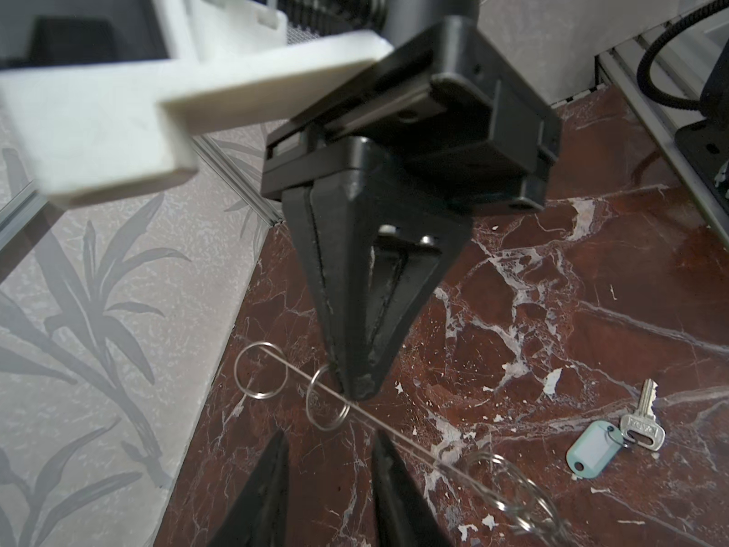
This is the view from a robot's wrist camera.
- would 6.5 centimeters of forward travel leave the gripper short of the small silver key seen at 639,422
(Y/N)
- Y
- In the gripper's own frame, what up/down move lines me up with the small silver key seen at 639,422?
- 12.6 centimeters down
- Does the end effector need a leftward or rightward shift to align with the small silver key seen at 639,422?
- right
